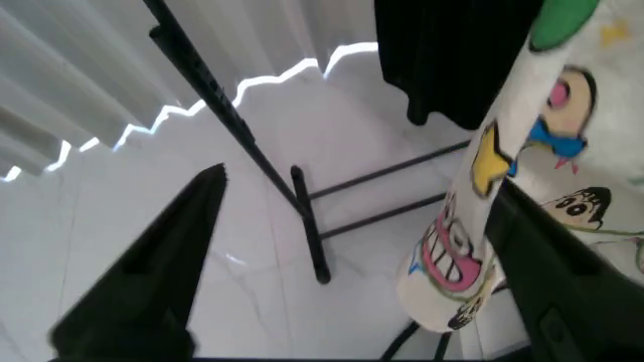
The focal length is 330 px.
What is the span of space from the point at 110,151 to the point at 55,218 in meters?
0.33

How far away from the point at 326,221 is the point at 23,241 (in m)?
1.20

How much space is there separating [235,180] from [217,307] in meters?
0.43

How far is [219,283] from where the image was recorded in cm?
103.9

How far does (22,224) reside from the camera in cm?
129.5

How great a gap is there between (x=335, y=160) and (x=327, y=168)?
0.135 ft

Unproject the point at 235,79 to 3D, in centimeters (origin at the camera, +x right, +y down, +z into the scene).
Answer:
(-34.2, -41.0, 129.1)

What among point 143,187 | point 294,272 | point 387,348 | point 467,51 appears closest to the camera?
point 467,51

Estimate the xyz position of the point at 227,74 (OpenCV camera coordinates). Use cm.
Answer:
(-36.3, -41.7, 125.2)

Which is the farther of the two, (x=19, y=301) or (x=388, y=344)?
(x=19, y=301)

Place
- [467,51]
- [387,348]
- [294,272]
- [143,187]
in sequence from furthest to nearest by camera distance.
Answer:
[143,187] > [294,272] > [387,348] > [467,51]

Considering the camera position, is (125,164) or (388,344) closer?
(388,344)

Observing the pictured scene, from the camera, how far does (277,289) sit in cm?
100.0

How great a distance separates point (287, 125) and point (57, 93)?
0.81 metres

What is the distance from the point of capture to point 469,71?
589 millimetres

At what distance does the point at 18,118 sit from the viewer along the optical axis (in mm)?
1241

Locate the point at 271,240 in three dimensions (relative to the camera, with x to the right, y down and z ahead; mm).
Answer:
(-167, 187, 1067)

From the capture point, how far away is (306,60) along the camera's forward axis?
1.31 m

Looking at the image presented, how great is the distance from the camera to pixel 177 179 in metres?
1.25

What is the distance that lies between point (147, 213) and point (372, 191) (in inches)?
32.60

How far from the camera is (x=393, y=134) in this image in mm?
1169

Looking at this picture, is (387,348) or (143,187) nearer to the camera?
(387,348)

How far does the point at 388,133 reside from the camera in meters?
1.17
